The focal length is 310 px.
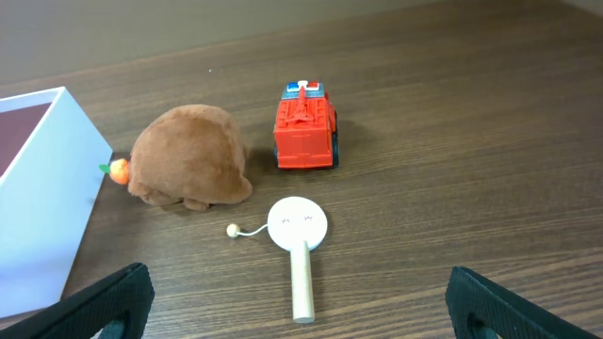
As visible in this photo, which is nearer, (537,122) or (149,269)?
(149,269)

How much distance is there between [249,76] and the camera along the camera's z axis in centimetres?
46.6

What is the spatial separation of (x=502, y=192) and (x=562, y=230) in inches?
1.93

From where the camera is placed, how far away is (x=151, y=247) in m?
0.27

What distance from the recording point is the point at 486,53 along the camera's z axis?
1.435 feet

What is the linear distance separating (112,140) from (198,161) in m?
0.21

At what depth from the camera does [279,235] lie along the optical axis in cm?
24.6

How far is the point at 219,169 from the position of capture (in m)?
0.27

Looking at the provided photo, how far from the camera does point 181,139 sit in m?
0.25

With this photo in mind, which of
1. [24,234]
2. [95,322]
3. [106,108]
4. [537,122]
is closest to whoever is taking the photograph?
[95,322]

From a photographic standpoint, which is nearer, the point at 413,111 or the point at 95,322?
the point at 95,322

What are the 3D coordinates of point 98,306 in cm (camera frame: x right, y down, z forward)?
(-4.7, 3.2, 7.1)

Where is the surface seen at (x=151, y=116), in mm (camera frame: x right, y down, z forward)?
(-204, -72, 422)

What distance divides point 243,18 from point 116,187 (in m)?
0.38

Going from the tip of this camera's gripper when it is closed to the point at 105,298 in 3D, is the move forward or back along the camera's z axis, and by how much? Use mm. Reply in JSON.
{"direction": "back", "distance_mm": 22}

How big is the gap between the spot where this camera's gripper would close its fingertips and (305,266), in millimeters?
139

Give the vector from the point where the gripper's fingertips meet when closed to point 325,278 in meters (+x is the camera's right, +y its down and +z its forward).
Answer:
(0.021, 0.050, 0.141)

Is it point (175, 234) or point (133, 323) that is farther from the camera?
point (175, 234)

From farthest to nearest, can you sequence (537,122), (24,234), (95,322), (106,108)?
(106,108) → (537,122) → (24,234) → (95,322)

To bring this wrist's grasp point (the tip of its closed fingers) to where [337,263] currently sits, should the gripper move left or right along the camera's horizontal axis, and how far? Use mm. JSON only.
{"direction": "right", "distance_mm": 31}

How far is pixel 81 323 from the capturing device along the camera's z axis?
0.07m

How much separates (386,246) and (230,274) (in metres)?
0.13

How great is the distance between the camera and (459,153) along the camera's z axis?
309 millimetres

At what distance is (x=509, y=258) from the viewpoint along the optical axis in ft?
0.75

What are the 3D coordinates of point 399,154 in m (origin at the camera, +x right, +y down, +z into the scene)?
(0.104, -0.014, 0.318)

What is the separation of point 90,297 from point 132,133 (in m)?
0.38

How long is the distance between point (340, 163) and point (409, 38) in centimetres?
30.5
